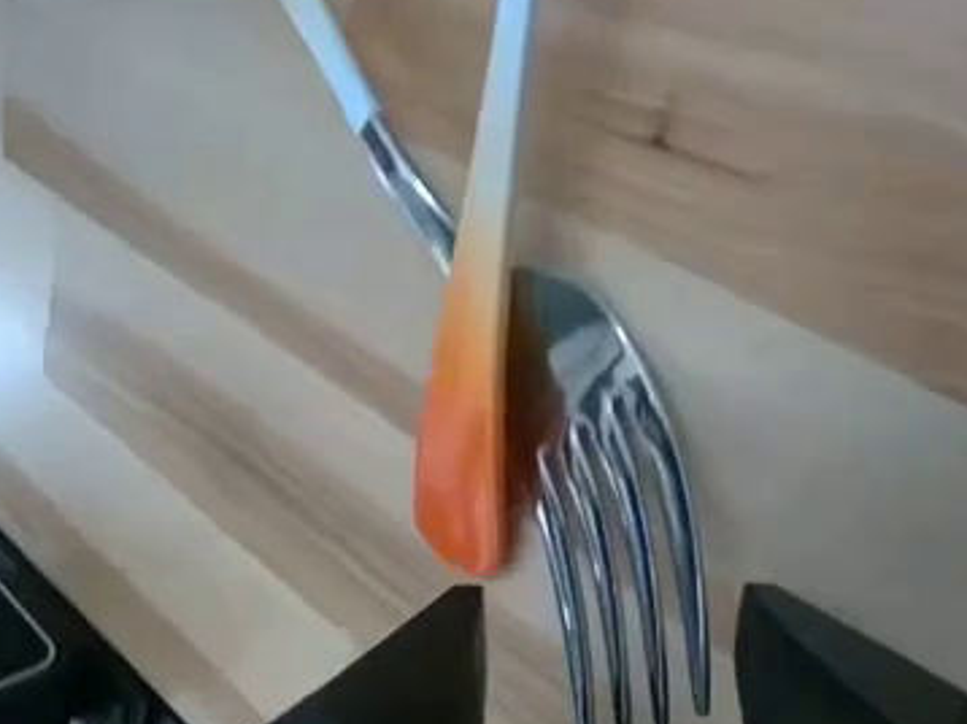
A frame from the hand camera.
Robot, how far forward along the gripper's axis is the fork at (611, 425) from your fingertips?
19 mm
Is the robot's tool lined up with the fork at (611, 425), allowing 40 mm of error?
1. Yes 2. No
1
